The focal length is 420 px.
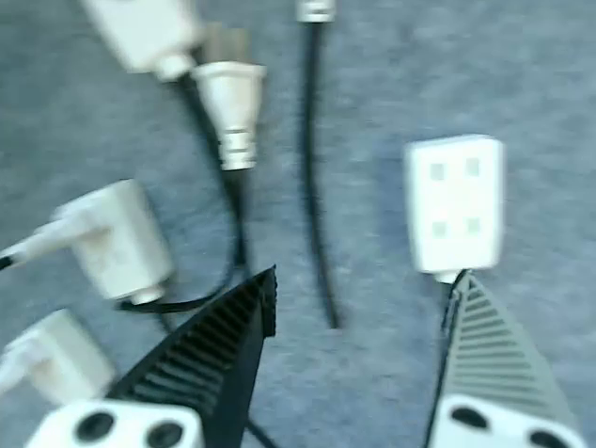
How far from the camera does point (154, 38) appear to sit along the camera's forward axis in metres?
0.156

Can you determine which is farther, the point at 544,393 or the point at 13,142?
the point at 13,142

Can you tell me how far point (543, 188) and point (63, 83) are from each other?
20.4 centimetres

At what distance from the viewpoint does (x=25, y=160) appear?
0.203 metres

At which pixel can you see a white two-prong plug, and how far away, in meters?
(228, 102), 0.169 meters

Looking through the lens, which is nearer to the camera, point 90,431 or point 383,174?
point 90,431

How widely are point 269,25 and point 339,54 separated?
0.029 m

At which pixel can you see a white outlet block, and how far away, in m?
(455, 203), 0.154 m

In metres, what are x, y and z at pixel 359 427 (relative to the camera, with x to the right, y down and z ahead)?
(0.031, 0.103, 0.216)

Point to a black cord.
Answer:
(311, 186)

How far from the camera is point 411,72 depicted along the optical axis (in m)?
0.159

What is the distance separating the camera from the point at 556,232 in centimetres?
16.7

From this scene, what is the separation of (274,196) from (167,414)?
119 millimetres

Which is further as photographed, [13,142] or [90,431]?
[13,142]

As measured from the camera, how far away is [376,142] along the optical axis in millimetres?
169

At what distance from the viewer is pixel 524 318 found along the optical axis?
181 mm

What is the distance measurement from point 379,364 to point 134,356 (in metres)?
0.130

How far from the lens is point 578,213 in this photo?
16.3 cm

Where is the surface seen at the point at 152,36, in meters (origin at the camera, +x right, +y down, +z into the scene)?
(-0.053, -0.069, 0.156)

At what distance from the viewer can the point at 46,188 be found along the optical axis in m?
0.206
